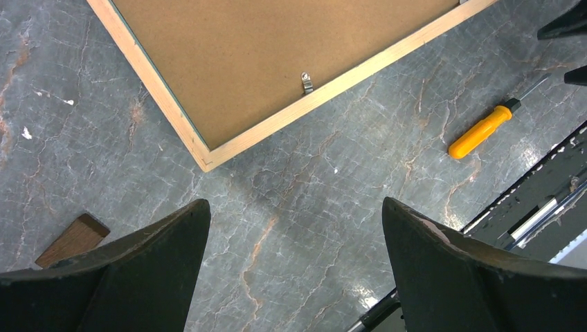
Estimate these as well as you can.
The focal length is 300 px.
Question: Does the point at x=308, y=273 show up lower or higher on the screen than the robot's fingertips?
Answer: lower

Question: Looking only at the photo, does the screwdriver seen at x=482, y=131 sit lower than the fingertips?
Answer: no

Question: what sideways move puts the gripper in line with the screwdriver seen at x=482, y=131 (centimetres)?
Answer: right: 19.7

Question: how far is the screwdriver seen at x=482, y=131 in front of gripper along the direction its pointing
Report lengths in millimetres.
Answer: 147

